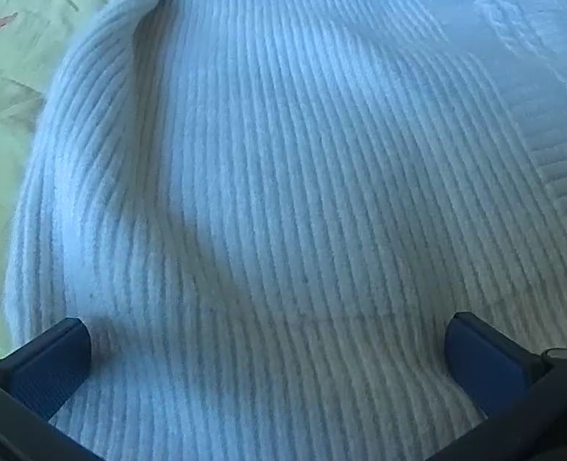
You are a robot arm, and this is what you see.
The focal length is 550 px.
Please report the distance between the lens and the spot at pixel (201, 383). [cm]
Roughly 14.0cm from the viewpoint.
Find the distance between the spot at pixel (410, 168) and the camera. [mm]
It's about 198mm away.
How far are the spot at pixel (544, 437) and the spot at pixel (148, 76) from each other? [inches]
My estimate is 9.6in.
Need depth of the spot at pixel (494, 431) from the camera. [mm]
Roughly 73mm.
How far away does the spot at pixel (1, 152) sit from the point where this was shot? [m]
Estimated at 0.224m.
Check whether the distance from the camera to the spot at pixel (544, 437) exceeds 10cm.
no
